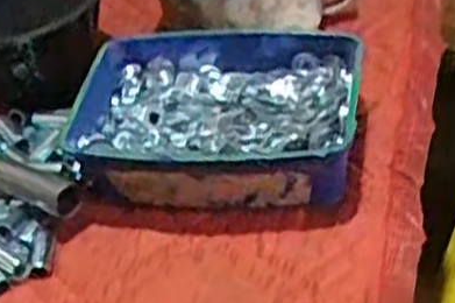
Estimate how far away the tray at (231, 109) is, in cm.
64.3
